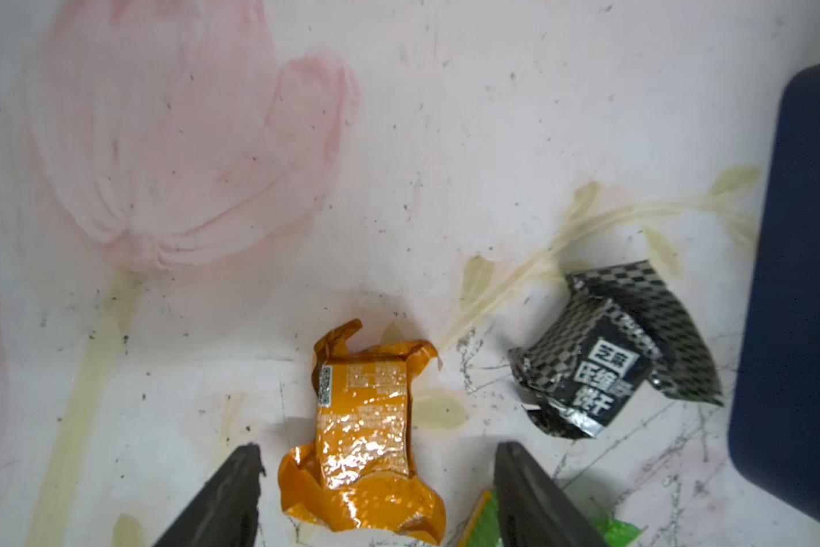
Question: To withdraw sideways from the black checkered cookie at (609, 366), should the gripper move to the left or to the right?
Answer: Left.

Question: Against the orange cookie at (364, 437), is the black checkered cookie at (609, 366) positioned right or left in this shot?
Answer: Right.

